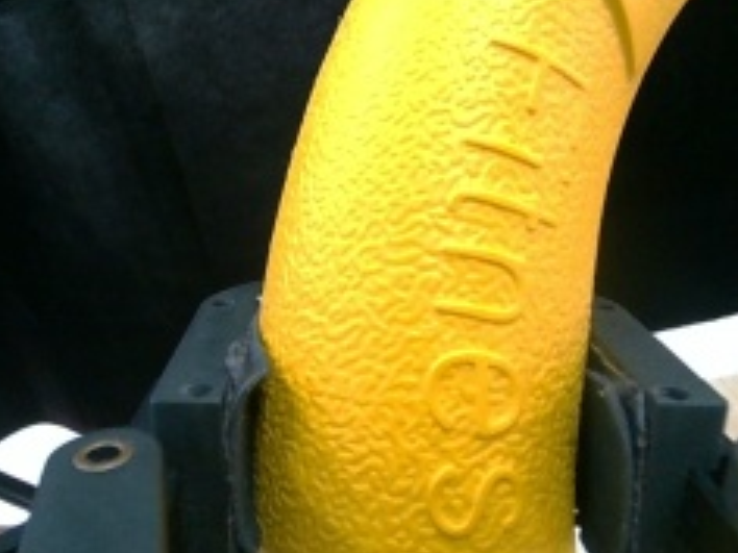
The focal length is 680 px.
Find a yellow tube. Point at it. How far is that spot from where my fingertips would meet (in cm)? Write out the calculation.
Where the fingertips would meet: at (402, 338), depth ≈ 11.2 cm
Yellow tube: at (429, 282), depth ≈ 7.4 cm
Forward = object depth - fingertip depth = 7.4 - 11.2 = -3.8 cm
Right of the fingertips ≈ 0.0 cm
Down from the fingertips ≈ -0.8 cm
Distance = sqrt(forward^2 + right^2 + down^2) = sqrt((-3.8)^2 + 0.0^2 + (-0.8)^2) = 3.9 cm
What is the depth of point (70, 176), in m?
1.17
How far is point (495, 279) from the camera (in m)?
0.07
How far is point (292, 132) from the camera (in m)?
1.15
